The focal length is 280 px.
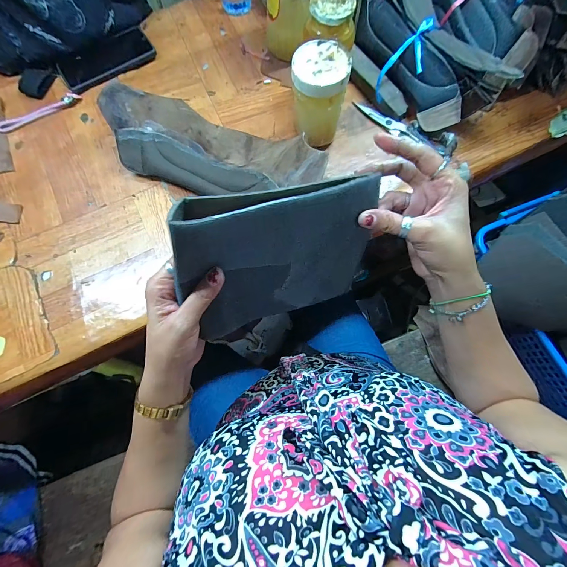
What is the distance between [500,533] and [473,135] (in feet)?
1.85

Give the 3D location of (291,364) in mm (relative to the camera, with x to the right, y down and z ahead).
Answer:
(11, 115, 400)

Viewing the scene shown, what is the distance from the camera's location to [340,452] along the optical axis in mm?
199

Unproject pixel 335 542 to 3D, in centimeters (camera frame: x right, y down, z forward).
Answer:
(3.0, 14.9, 16.2)

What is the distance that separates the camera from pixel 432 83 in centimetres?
44.0

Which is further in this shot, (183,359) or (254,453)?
(183,359)

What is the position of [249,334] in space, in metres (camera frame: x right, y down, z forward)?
(-0.070, 0.106, 0.581)

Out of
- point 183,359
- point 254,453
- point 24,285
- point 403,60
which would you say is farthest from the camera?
point 403,60

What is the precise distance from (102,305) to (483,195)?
1.53 m

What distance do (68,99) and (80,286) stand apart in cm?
34.3

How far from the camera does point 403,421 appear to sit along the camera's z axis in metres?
0.23

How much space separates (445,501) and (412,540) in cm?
4.4

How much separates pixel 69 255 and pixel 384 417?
46.2cm

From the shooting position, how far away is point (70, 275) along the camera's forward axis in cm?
40.4

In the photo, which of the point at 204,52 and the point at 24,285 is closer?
the point at 24,285

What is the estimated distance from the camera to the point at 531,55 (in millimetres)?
459

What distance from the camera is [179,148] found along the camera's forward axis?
43.4 cm

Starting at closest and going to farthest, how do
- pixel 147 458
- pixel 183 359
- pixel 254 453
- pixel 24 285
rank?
pixel 254 453 < pixel 183 359 < pixel 147 458 < pixel 24 285

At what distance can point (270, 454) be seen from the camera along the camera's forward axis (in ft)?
0.75

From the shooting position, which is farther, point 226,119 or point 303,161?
point 226,119

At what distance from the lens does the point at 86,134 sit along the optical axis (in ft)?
1.57

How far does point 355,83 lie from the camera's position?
19.92 inches

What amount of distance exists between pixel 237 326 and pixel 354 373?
5.74 inches
